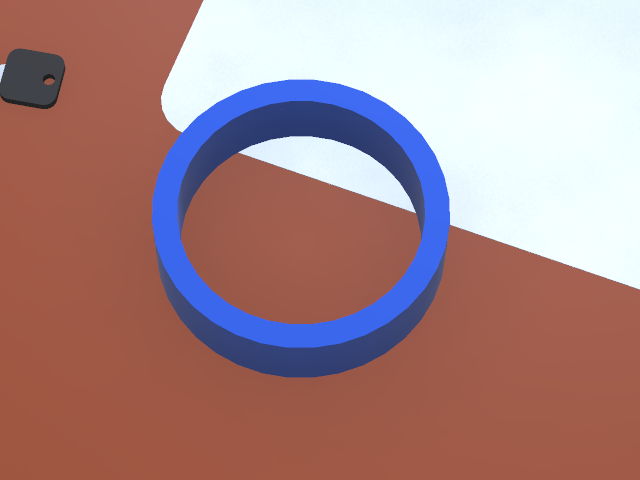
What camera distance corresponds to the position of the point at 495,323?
745 mm

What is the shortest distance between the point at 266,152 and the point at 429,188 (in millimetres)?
61

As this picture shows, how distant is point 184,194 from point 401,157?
0.069m

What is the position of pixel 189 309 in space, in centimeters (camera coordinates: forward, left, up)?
(72.6, 4.0, -2.1)

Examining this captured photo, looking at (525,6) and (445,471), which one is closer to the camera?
(445,471)

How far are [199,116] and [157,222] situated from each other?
0.039 metres

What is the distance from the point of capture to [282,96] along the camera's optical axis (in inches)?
29.54

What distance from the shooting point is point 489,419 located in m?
0.731

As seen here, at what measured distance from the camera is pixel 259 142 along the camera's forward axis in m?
0.770

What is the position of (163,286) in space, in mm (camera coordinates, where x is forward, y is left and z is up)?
(748, 49, -15)

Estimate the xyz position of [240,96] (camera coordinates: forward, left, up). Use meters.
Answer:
(0.750, 0.025, 0.045)

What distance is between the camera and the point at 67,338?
0.741 meters

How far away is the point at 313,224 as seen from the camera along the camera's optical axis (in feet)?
2.489

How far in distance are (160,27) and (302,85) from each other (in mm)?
63

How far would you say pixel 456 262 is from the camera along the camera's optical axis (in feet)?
2.472

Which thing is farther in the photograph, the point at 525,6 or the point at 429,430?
the point at 525,6

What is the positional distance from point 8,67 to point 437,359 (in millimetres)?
170

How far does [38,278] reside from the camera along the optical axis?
750 millimetres

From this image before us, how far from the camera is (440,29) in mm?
789
